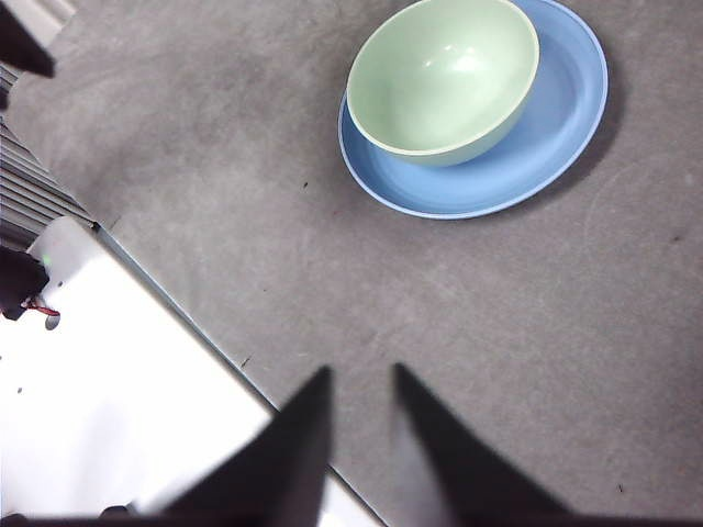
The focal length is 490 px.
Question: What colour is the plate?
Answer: Blue

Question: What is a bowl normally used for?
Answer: Holding food

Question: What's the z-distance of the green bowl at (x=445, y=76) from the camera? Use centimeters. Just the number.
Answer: 40.5

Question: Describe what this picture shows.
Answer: A pale green bowl sits tilted on a blue plate on a grey-brown surface, with a white surface at the lower left and blurry dark gripper fingers at the bottom.

